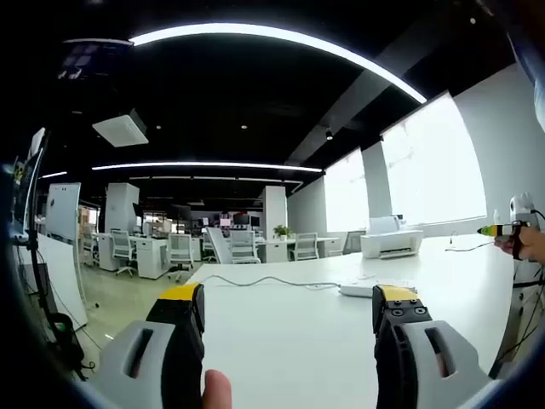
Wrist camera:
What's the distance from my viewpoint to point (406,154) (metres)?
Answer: Roughly 2.478 m.
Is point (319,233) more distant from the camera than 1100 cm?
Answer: No
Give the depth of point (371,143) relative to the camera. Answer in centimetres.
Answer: Estimated at 329.8 cm.
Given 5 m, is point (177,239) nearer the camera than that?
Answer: Yes
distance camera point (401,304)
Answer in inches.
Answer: About 2.8 in from the camera.
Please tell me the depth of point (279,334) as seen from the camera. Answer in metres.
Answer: Estimated at 0.277 m.
